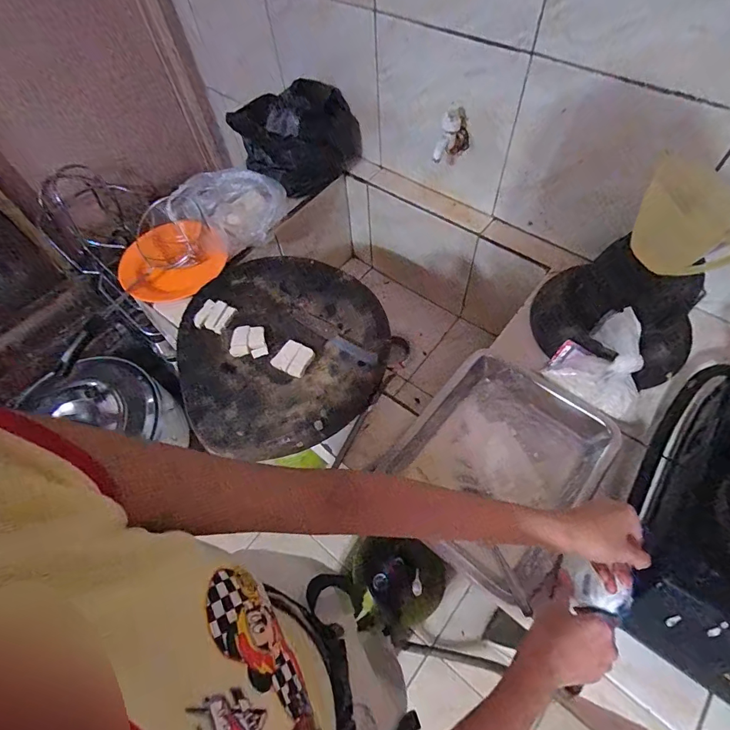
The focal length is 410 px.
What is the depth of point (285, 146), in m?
0.84
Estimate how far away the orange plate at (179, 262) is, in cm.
83.4
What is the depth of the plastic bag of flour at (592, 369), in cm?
57.7
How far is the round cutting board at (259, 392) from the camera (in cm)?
69.0
